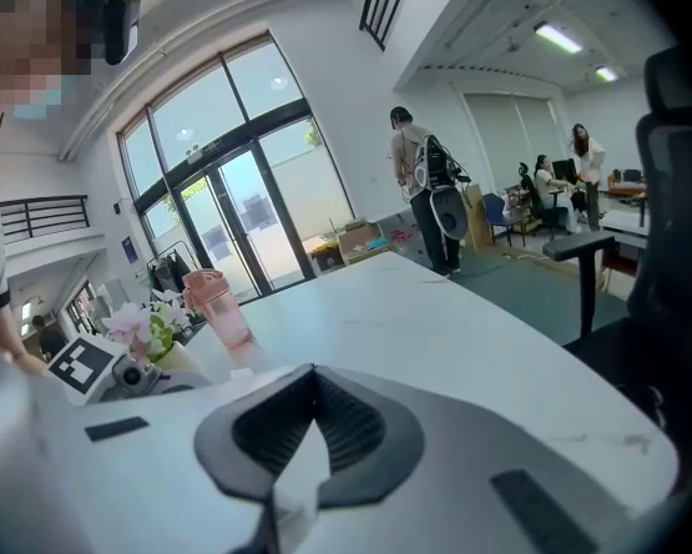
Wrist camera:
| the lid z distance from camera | 0.31m. |
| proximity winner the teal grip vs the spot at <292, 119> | No teal grip visible. |
